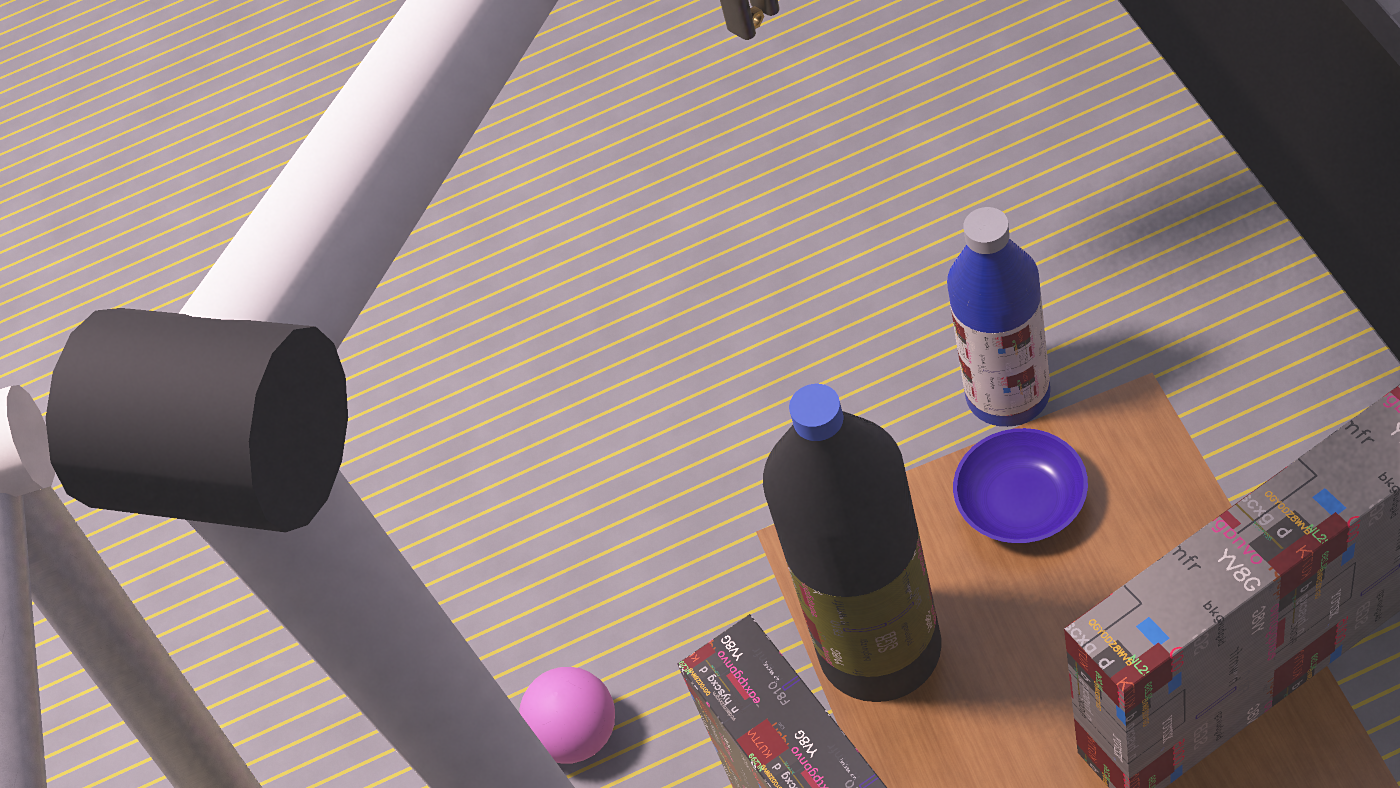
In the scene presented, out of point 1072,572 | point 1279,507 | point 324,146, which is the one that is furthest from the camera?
point 1072,572

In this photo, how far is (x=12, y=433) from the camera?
107.4cm

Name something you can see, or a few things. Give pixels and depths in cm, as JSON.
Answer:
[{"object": "ball", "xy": [569, 713], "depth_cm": 143.2}, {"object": "bottle", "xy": [853, 548], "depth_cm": 128.5}]

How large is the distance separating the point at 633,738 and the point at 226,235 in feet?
2.056

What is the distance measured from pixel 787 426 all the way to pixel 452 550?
271 millimetres

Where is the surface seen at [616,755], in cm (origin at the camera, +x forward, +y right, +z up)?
(147.7, -5.9, -25.4)

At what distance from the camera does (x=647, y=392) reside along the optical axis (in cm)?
164.5

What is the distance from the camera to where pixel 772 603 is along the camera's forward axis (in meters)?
1.520

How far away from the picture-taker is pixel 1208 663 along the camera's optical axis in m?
1.281

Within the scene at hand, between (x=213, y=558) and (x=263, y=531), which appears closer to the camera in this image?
(x=263, y=531)

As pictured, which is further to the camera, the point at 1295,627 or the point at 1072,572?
the point at 1072,572

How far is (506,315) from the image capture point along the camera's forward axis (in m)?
1.714

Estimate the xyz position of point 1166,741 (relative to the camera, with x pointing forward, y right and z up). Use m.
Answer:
(1.329, 0.295, -0.219)

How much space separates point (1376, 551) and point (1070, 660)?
8.23 inches

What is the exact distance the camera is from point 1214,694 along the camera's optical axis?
1.323m

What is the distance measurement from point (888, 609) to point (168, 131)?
89.9cm

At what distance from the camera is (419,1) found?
0.904 m

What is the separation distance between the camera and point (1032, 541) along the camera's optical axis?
4.862 ft
